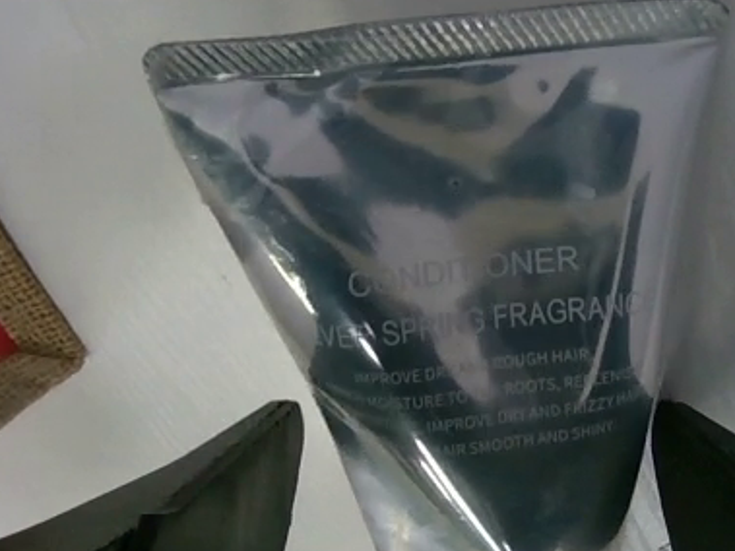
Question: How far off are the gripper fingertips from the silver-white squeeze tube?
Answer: 6.1 centimetres

